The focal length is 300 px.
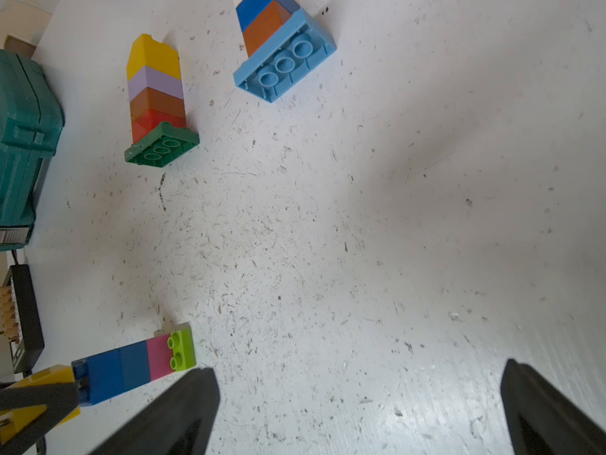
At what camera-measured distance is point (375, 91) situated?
176 mm

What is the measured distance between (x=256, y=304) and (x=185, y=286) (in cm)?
9.2

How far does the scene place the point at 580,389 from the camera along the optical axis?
0.369 feet

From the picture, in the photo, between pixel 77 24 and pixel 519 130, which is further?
pixel 77 24

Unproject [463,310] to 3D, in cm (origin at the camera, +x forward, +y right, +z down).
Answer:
(14.3, 8.4, 4.0)

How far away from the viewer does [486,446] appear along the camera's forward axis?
0.14 meters

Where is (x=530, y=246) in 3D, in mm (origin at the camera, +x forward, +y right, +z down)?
(124, 108, 9)

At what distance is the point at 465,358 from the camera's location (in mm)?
142

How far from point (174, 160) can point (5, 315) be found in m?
0.45

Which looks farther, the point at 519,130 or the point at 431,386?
the point at 431,386

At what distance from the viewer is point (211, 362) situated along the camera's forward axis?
271 mm

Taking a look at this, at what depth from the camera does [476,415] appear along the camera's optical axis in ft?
0.46

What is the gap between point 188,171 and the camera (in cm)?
29.9

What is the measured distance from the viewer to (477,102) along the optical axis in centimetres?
13.9

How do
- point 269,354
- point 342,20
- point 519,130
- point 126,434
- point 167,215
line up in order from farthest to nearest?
point 167,215, point 269,354, point 342,20, point 519,130, point 126,434

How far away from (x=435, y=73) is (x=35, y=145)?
0.56 meters
